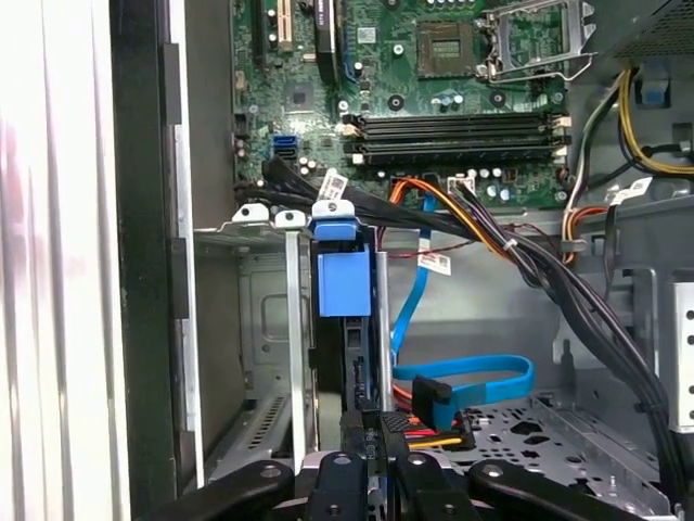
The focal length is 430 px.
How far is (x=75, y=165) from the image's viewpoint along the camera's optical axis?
13.47 inches

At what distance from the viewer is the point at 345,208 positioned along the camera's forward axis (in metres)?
0.18

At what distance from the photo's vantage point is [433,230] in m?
0.27

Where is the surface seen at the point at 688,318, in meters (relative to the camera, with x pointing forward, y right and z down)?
(0.171, 0.138, 0.021)

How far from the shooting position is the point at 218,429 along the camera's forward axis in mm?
245

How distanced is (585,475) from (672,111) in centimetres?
27.7

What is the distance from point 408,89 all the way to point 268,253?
16.1cm

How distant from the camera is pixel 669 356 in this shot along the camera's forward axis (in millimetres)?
176

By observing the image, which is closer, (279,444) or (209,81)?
(279,444)

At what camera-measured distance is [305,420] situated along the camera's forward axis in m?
0.18

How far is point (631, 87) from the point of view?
1.058ft

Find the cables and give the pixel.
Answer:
(433,403)

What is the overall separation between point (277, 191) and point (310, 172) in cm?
5.1

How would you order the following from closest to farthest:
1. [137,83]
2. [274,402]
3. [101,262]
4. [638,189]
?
[137,83] < [638,189] < [274,402] < [101,262]

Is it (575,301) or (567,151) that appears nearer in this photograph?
(575,301)

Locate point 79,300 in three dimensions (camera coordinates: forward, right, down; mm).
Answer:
(342, -212, 28)

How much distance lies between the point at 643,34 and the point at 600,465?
249 mm

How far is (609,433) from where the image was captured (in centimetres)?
26.9
